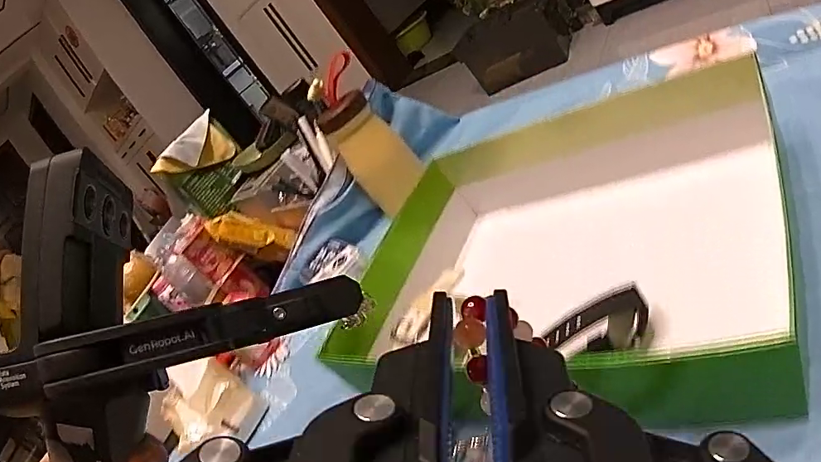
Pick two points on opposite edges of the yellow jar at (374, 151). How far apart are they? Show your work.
Actual span ≈ 6.4 cm
Edge pixels: (350, 172), (395, 134)
Span in the image = √((395 − 350)² + (172 − 134)²) = 59 px
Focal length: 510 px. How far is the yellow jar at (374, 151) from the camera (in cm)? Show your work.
Distance from the camera = focal length × actual span ÷ span in the image = 510 × 6.4 ÷ 59 = 55.3 cm
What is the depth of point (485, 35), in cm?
187.0
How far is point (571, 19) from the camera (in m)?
1.939
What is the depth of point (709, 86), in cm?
30.3
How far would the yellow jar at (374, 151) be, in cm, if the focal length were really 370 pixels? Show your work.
Distance from the camera = focal length × actual span ÷ span in the image = 370 × 6.4 ÷ 59 = 40.1 cm
